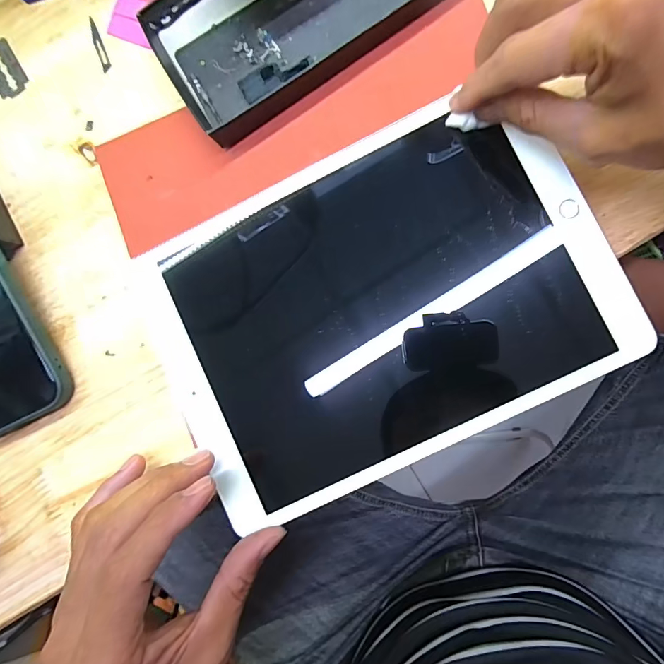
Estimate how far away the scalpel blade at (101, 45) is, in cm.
25.4
